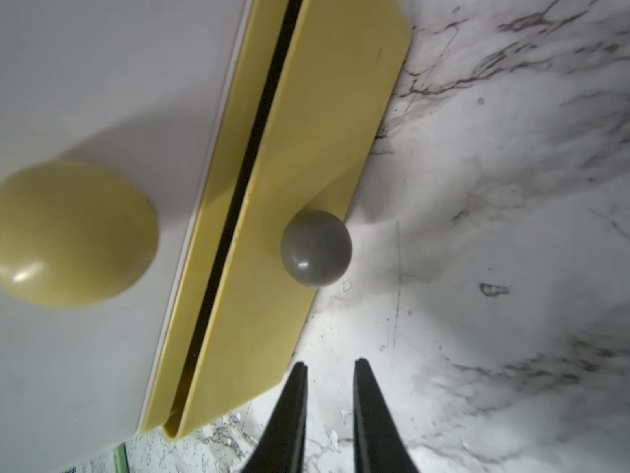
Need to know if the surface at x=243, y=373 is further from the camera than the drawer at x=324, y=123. Yes
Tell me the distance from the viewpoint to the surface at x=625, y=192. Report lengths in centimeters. 7.4 centimeters
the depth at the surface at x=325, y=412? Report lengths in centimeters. 14.1 centimeters
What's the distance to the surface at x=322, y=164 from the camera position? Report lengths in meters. 0.105 meters
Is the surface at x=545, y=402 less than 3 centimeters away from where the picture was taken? No
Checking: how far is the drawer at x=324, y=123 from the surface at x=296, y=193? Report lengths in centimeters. 2.6 centimeters
